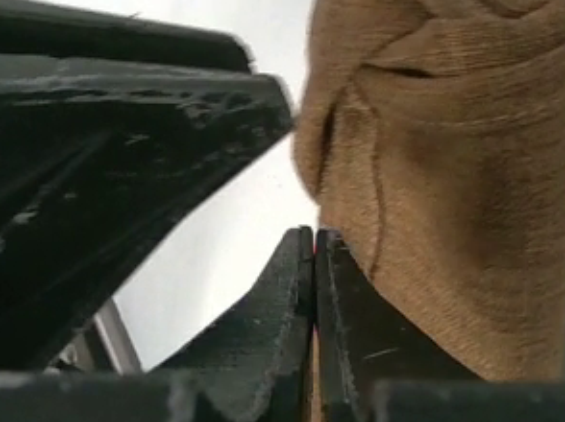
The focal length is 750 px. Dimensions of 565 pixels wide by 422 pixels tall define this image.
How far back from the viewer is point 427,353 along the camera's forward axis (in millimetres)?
85

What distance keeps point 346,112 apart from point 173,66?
4.0cm

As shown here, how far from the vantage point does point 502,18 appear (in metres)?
0.133

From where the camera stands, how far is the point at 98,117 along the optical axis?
0.422ft

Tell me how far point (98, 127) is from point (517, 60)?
0.246ft

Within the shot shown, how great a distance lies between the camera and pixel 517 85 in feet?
0.436

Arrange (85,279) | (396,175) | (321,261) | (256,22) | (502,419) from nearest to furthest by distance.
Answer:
1. (502,419)
2. (321,261)
3. (85,279)
4. (396,175)
5. (256,22)

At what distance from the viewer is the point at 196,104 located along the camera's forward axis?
0.452 feet

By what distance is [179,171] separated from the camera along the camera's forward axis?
14.4cm

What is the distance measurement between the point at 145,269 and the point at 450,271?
0.281 metres

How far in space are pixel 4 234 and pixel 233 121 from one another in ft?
0.149

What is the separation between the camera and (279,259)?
12.2cm

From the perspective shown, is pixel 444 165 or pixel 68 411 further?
pixel 444 165

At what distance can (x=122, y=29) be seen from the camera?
0.483 feet

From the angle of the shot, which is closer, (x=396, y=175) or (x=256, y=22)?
(x=396, y=175)

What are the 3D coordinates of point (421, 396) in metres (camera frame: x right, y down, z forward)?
(0.006, 0.008, 0.034)

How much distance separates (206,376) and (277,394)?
0.010 meters

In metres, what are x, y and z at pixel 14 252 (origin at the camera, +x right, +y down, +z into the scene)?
(-0.046, 0.007, 0.132)

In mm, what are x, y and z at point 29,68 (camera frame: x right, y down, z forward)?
(-41, -23, 122)

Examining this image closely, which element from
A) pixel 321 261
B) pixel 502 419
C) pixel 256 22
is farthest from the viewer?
pixel 256 22

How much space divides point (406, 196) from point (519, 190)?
2.7 cm

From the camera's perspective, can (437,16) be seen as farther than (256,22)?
No

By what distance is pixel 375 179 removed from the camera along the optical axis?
170 mm
